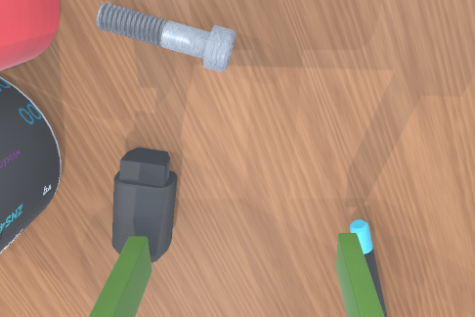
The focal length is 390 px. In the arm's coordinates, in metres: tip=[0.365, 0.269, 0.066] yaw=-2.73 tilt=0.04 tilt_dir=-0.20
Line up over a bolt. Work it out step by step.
Bolt: pixel (169, 34)
Going straight down, the gripper lands at: (247, 223)
Error right in the picture ≈ -0.023 m
Error up in the picture ≈ 0.084 m
Picture right, in the arm's axes = (cos(yaw), sin(yaw)) = (cos(-2.73), sin(-2.73)) = (-0.916, -0.400)
Picture up, in the arm's axes = (-sin(yaw), cos(yaw)) = (0.400, -0.916)
Move = error right · picture right + error up · picture up = -0.023 · (-0.916, -0.400) + 0.084 · (0.400, -0.916) = (0.055, -0.068) m
Goal = tip + move = (0.365, 0.269) + (0.055, -0.068) = (0.420, 0.201) m
Distance to move = √(0.055² + (-0.068)²) = 0.087 m
Lined up already (within 0.02 m)? 0.087 ≥ 0.02, so no
